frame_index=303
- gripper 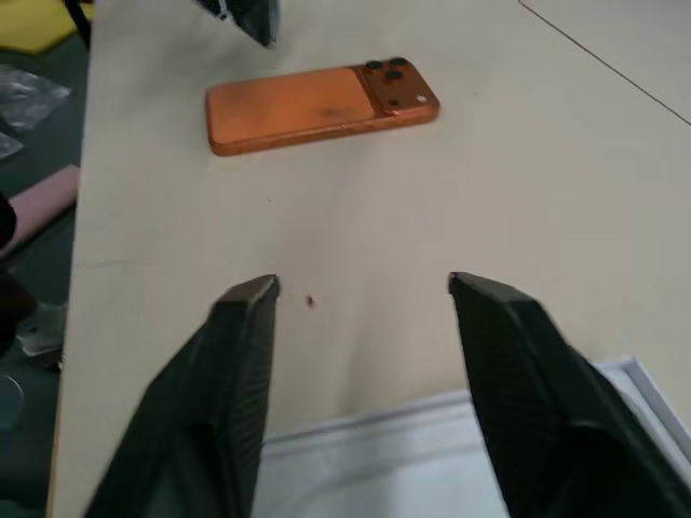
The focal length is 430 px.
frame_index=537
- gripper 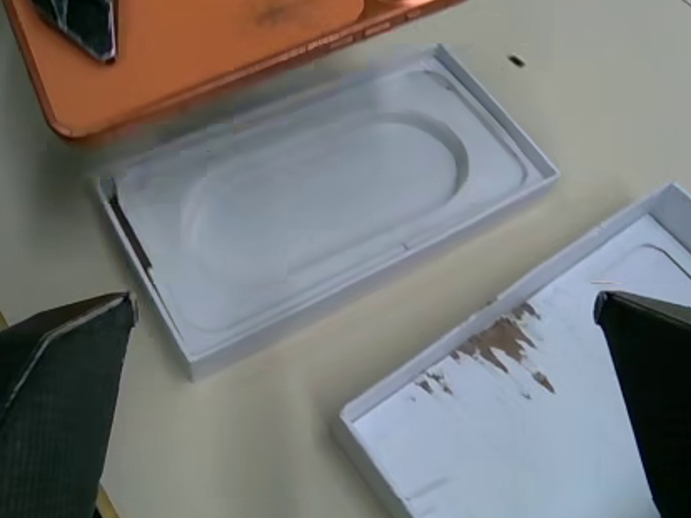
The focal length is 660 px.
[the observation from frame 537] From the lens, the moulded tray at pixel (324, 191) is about 0.305 meters away.
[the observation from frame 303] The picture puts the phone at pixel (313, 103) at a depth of 0.324 meters.
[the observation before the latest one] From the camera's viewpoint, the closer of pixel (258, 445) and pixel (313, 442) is pixel (258, 445).
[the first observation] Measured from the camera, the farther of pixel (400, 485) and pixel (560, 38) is pixel (560, 38).
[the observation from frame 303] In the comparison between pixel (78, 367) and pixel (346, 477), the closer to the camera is pixel (346, 477).
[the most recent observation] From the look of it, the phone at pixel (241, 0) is 0.217 meters from the camera.
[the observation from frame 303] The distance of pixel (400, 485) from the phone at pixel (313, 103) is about 0.264 meters.
